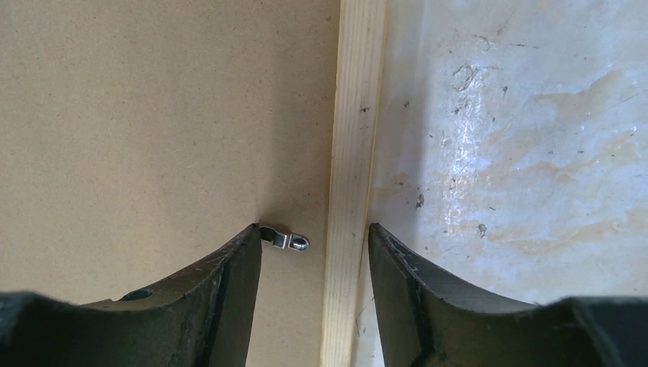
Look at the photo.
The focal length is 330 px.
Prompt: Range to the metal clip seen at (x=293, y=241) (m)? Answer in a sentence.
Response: Measured from the camera, the metal clip seen at (x=293, y=241) is 0.154 m away.

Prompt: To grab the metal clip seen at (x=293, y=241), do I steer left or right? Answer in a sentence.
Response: The side of the gripper that the metal clip seen at (x=293, y=241) is on is the left.

